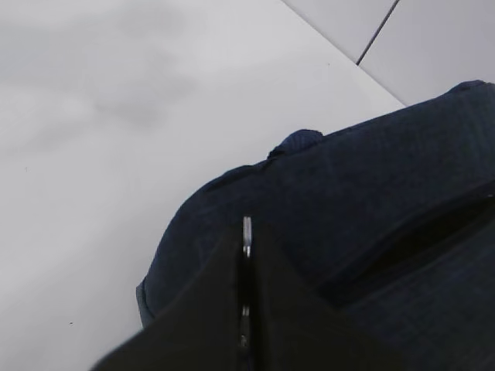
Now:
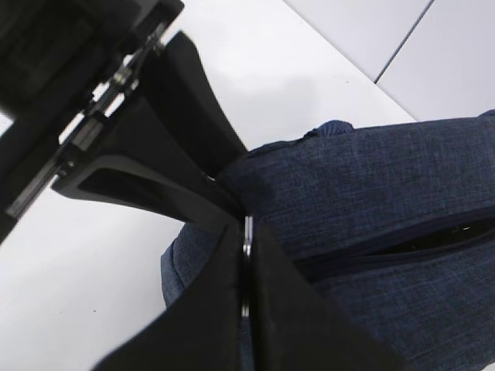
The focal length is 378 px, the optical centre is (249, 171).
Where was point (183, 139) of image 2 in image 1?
moved
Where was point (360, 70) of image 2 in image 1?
[341, 52]
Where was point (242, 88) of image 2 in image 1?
[219, 76]
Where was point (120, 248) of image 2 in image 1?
[94, 255]
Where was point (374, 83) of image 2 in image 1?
[356, 64]
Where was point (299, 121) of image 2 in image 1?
[280, 109]
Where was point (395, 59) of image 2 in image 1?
[376, 39]
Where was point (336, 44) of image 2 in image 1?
[315, 25]
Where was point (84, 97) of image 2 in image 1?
moved
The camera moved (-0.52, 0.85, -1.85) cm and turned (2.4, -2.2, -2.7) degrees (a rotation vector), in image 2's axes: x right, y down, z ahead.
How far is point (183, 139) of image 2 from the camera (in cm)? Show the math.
Match in image 1: it moved, so can't triangulate
Depth by eye: about 17.6 cm
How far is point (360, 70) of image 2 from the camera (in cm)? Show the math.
Match in image 1: (341, 52)
Lens distortion: small
With the camera's turn undone = (341, 52) rotated by (-2.4, 2.2, 2.7) degrees = (360, 73)
Shift in y = 73 - 70 = 3 px, too small to triangulate
Depth by eye: about 53.9 cm
